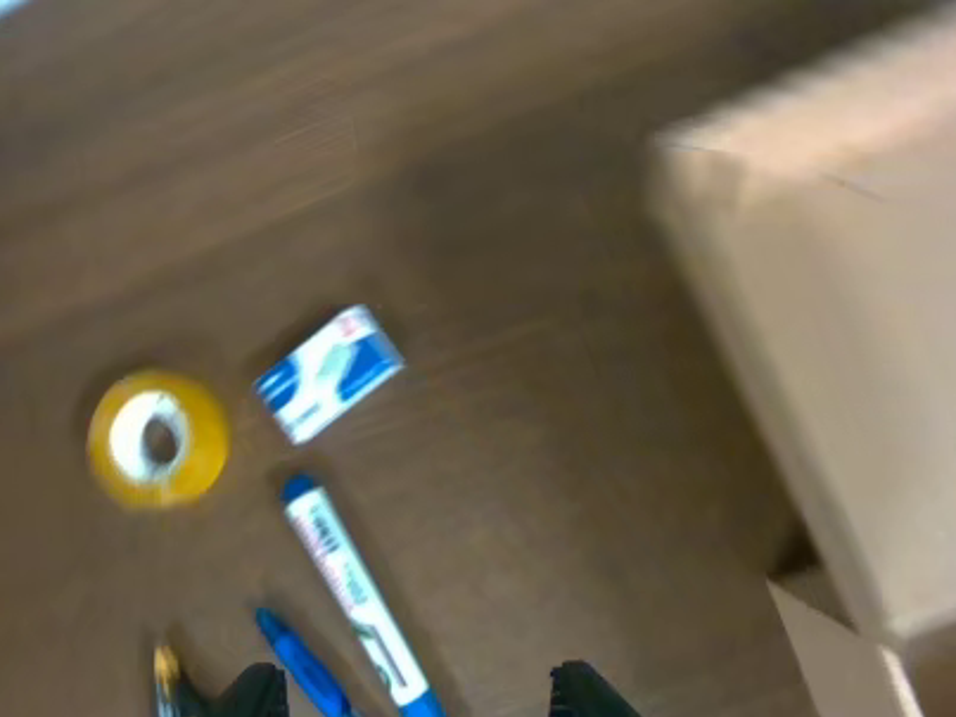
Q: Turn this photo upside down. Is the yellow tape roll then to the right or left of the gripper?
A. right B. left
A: A.
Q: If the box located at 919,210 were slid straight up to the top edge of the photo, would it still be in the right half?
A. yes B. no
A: A.
